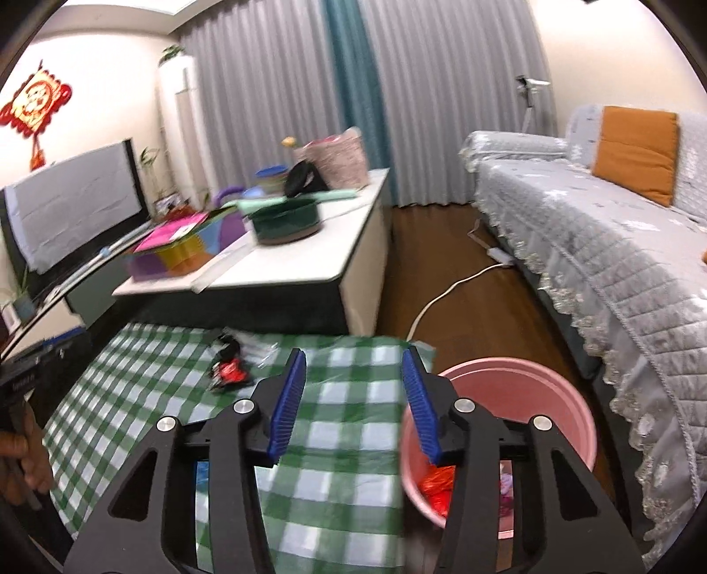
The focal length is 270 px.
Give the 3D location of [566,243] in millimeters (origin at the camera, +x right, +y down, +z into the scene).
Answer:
(550, -120, 533)

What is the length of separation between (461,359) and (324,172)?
704 millimetres

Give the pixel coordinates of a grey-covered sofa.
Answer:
[618,265]

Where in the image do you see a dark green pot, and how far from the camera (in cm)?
(287, 220), 47.1 cm

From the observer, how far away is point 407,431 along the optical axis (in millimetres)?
271

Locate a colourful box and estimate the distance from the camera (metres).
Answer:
(176, 251), 0.422 metres

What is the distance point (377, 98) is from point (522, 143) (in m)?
1.106

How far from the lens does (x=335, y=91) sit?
1.672m

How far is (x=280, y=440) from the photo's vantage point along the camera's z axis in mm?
69

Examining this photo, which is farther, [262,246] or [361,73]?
[361,73]

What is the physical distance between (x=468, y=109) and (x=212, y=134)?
2.179 m

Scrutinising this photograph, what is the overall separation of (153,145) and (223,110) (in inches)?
28.12

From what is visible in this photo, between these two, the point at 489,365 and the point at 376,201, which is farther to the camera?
the point at 376,201

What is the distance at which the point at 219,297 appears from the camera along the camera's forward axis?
15.61 inches

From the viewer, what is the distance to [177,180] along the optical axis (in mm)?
1716

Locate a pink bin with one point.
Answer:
(552, 397)

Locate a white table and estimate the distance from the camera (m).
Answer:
(309,269), 0.373 m

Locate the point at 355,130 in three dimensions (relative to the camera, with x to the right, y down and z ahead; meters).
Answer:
(0.010, -0.587, 0.877)

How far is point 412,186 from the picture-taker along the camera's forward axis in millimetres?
2032

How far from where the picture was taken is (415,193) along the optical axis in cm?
205.9

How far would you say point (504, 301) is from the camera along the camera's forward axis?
87.8cm

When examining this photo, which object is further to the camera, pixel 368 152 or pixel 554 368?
pixel 368 152
